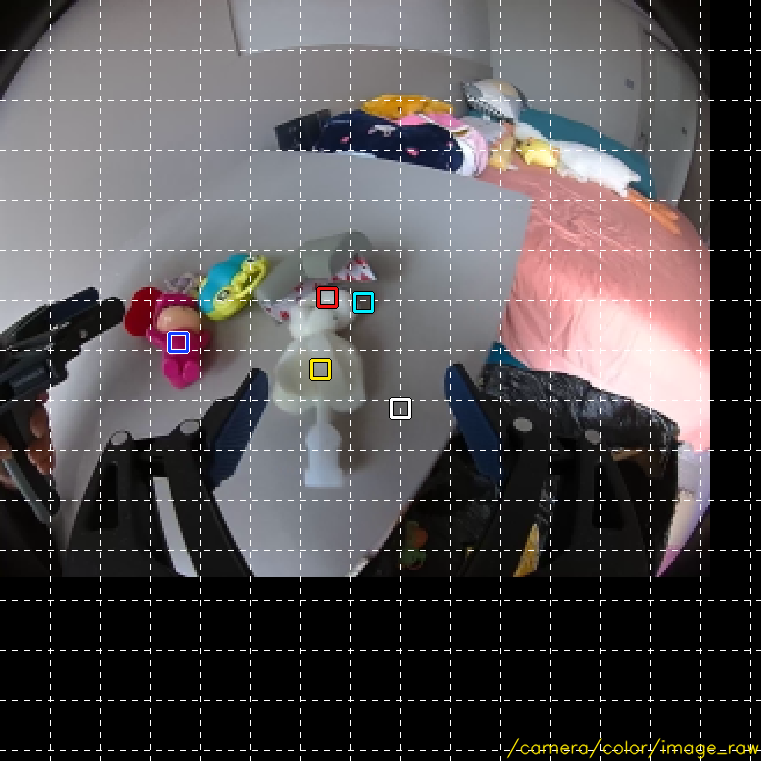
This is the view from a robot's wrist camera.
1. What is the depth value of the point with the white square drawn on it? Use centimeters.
From where the picture was taken, the point with the white square drawn on it is about 13.2 centimeters away.
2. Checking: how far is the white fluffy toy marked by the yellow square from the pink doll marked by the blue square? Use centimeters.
A string stretched from the white fluffy toy marked by the yellow square to the pink doll marked by the blue square would measure 9.0 centimeters.
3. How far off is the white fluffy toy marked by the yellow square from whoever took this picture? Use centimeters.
The range from the camera to the white fluffy toy marked by the yellow square is 12.4 centimeters.
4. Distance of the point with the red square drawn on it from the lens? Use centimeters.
The photo places the point with the red square drawn on it at a depth of 15.2 centimeters.
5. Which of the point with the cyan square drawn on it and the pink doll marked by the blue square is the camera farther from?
Of the point with the cyan square drawn on it and the pink doll marked by the blue square, the one farther from the camera is the point with the cyan square drawn on it.
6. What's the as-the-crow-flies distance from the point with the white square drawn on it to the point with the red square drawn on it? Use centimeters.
Going straight from the point with the white square drawn on it to the point with the red square drawn on it covers 7.2 centimeters.
